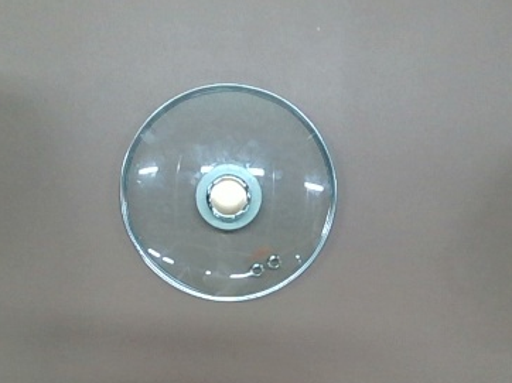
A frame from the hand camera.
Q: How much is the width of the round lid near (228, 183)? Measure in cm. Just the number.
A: 23.9
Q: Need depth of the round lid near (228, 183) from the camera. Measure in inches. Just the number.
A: 23.1
